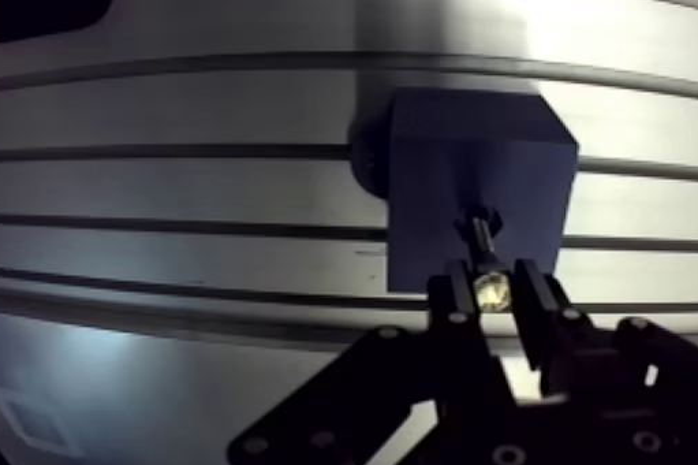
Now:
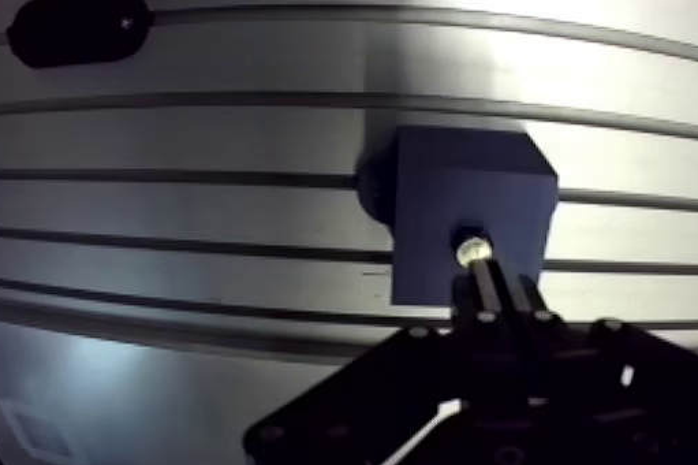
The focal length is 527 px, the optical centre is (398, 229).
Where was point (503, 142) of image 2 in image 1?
[514, 106]
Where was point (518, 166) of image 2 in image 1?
[532, 132]
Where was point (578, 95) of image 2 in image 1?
[596, 52]
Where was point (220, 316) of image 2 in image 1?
[210, 300]
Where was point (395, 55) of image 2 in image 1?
[389, 9]
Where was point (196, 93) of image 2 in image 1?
[172, 60]
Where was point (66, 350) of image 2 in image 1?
[56, 339]
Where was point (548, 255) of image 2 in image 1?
[566, 231]
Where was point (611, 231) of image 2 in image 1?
[633, 204]
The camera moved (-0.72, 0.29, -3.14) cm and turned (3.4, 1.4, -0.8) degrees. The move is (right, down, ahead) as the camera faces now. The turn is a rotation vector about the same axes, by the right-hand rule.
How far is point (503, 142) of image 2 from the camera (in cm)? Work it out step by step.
In image 1: (514, 106)
Lens distortion: small
Without the rotation = (514, 106) rotated by (-3.4, -1.4, 0.8) degrees = (501, 141)
Parallax in x = 501 − 503 = -2 px, too small to triangulate
Depth by eye ≈ 27.1 cm
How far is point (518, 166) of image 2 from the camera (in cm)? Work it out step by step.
In image 1: (532, 132)
Lens distortion: small
Without the rotation = (532, 132) rotated by (-3.4, -1.4, 0.8) degrees = (518, 166)
Parallax in x = 518 − 518 = 0 px, too small to triangulate
Depth by eye ≈ 24.2 cm
